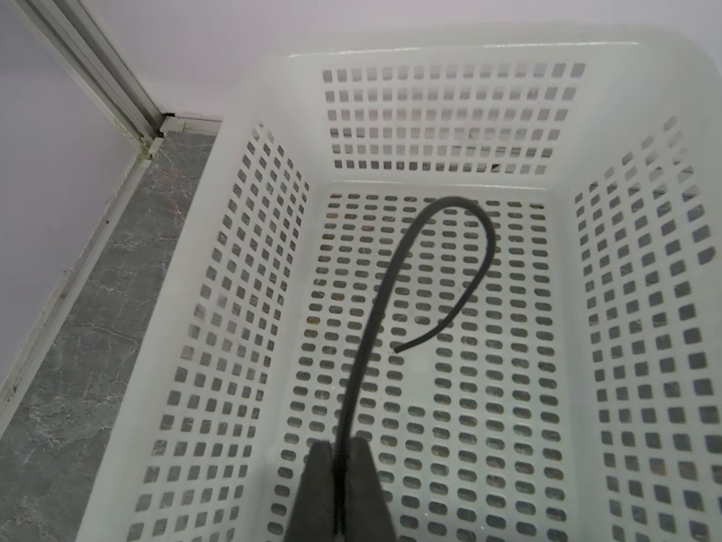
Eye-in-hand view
Q1. What is the distance between the camera and point (x=282, y=393), in inches?
A1. 9.7

Q2. What is the distance between the camera and point (x=246, y=300), in inches?
A2. 8.8

Q3. Estimate depth: point (x=83, y=393). (in inches)
A3. 10.5

Q4. What's the z-distance of point (x=255, y=216) from the camera, in inches?
A4. 9.1

